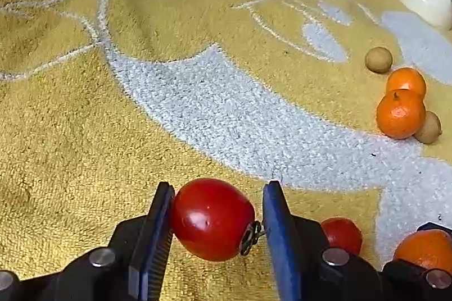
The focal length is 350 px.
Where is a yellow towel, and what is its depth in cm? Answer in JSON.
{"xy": [92, 68], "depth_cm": 22.5}
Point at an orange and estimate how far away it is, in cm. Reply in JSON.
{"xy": [401, 109], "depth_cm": 23.4}
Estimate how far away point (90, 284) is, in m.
0.07
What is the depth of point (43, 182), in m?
0.16
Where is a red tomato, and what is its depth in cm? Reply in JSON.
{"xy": [211, 215], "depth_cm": 10.3}
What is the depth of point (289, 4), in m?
0.35
